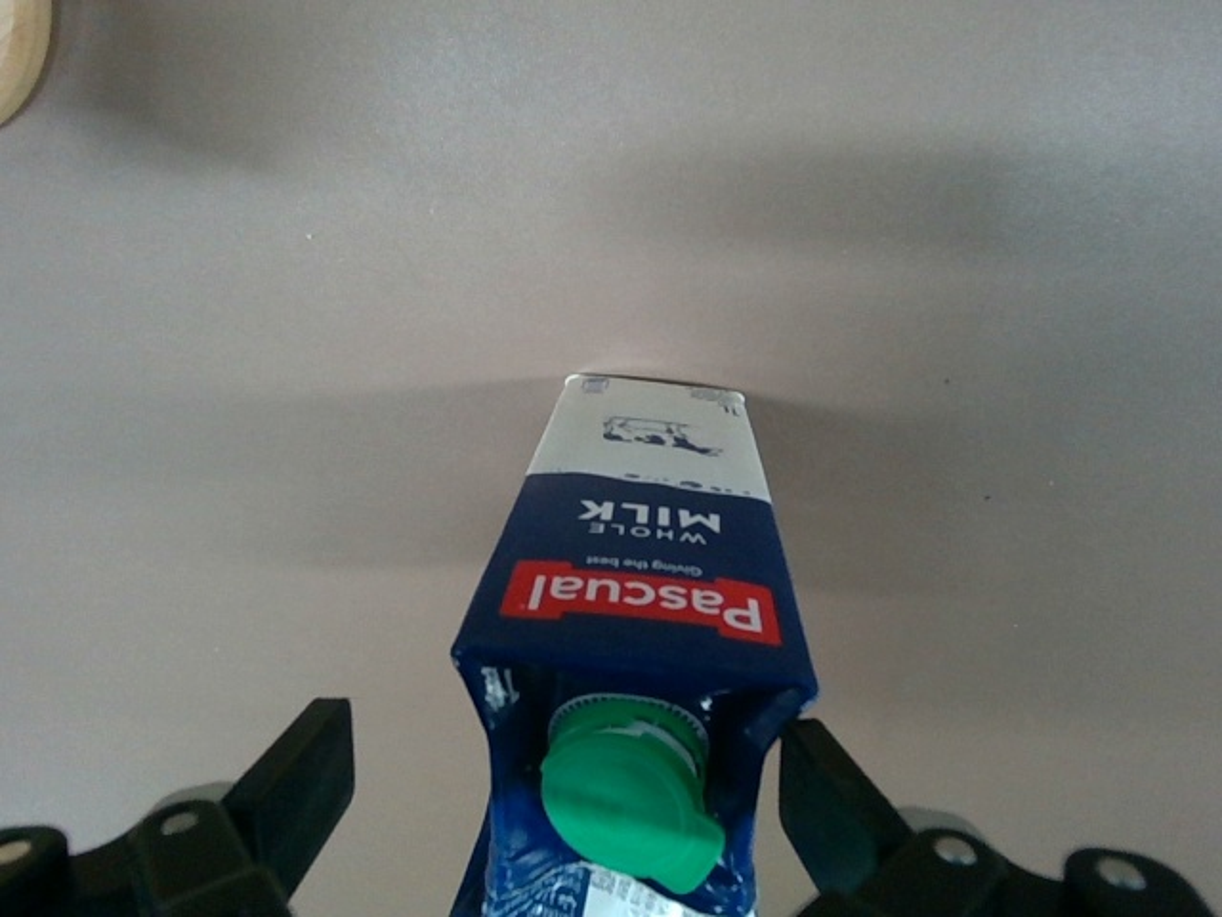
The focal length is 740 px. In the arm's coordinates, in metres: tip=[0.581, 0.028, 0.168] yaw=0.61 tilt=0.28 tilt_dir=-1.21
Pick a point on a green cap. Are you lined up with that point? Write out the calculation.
Green cap: at (625, 759)
Where the gripper would land: (570, 746)
Error right in the image ≈ 0.014 m
Error up in the image ≈ 0.023 m
Image right, in the arm's axes = (cos(yaw), sin(yaw)) = (cos(0.61), sin(0.61)) = (0.820, 0.573)
Image up, in the arm's axes = (-sin(yaw), cos(yaw)) = (-0.573, 0.820)
Move = error right × image right + error up × image up = 0.014 × (0.820, 0.573) + 0.023 × (-0.573, 0.820) = (-0.002, 0.027) m
New position = tip + move = (0.581, 0.028) + (-0.002, 0.027) = (0.579, 0.055) m
Length of the move = √((-0.002)² + 0.027²) = 0.027 m
Lined up (within 0.02 m)? 0.027 ≥ 0.02, so no
